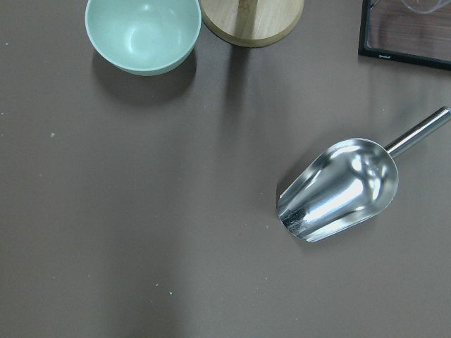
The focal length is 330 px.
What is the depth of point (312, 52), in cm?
44.9
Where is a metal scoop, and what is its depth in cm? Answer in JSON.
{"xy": [338, 186], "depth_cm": 40.2}
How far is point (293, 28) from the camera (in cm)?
45.1
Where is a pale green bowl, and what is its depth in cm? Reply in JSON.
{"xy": [144, 32], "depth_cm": 42.5}
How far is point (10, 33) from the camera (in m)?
0.426
